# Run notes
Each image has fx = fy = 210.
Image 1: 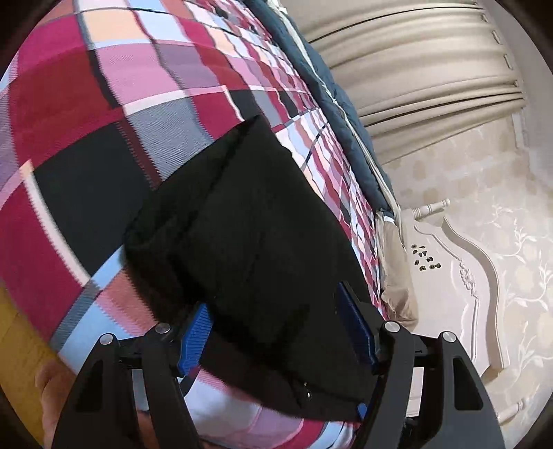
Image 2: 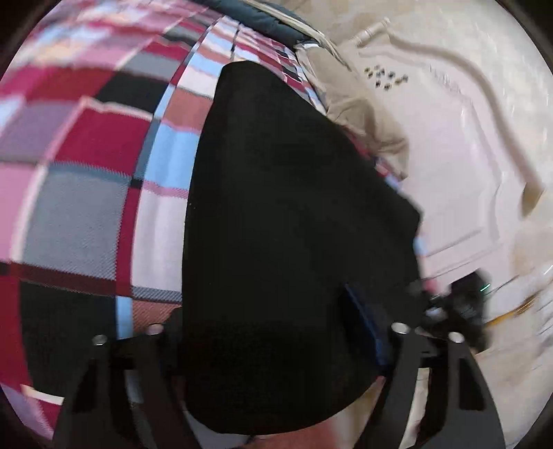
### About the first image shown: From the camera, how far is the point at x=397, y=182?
149.8 centimetres

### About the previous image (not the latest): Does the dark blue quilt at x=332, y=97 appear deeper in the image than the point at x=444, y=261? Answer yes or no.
No

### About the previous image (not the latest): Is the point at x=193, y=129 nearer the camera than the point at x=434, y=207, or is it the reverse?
The point at x=193, y=129

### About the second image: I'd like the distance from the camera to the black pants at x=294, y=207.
14.0 centimetres

